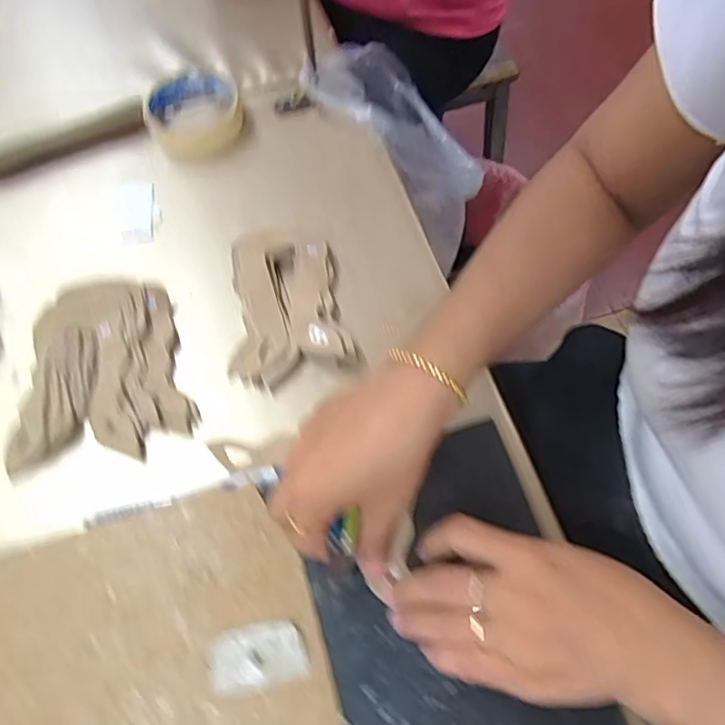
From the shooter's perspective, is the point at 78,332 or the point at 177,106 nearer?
the point at 78,332

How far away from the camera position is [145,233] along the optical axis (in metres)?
0.54

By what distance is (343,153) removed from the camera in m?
0.55

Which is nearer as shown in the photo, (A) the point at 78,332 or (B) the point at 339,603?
(B) the point at 339,603

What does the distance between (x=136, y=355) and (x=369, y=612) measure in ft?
0.80

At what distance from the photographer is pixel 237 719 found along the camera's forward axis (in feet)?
1.05

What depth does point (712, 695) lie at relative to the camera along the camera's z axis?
268 mm

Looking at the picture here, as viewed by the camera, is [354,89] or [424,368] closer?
[424,368]

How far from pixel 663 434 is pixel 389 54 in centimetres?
53.2

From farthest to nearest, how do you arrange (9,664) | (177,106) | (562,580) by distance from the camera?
(177,106)
(9,664)
(562,580)

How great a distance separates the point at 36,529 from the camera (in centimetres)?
39.0

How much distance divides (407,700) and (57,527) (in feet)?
0.81

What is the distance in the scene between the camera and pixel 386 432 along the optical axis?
310 millimetres

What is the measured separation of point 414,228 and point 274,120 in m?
0.18

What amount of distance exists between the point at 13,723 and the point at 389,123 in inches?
20.51

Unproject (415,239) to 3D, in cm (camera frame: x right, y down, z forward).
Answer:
(4.6, -10.7, 51.4)

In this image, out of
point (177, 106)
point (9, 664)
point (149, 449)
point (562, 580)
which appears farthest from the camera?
point (177, 106)

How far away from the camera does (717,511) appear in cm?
24.6

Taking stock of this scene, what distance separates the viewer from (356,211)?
535mm

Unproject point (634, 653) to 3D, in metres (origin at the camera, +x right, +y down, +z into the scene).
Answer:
(0.129, 0.137, 0.281)

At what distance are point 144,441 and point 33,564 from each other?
0.10 meters

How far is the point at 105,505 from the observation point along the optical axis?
40.2 centimetres

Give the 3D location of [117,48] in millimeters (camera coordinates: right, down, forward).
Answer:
(-256, -329, 626)
